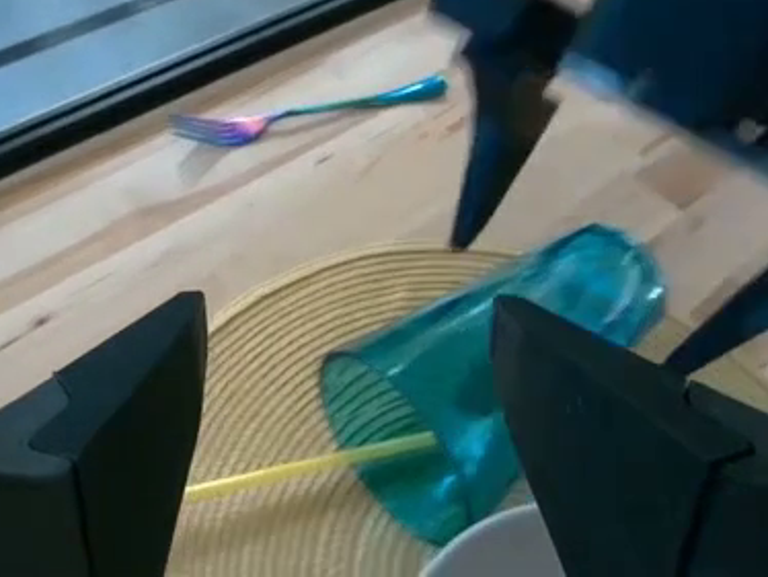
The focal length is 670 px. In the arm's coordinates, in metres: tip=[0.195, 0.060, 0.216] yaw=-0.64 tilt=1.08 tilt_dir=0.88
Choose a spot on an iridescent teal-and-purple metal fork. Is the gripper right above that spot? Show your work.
Iridescent teal-and-purple metal fork: at (306, 111)
Where the gripper would land: below the picture
Gap right in the picture ≈ 0.012 m
Gap up in the picture ≈ 0.316 m
Picture right, in the arm's axes = (cos(yaw), sin(yaw)) = (cos(-0.64), sin(-0.64)) = (0.802, -0.597)
Picture up, in the arm's axes = (-sin(yaw), cos(yaw)) = (0.597, 0.802)
Move = gap right · picture right + gap up · picture up = 0.012 · (0.802, -0.597) + 0.316 · (0.597, 0.802) = (0.198, 0.246) m
Goal = tip + move = (0.195, 0.060) + (0.198, 0.246) = (0.393, 0.306) m
Length of the move = √(0.198² + 0.246²) = 0.316 m
Lined up (within 0.02 m)? 0.316 ≥ 0.02, so no
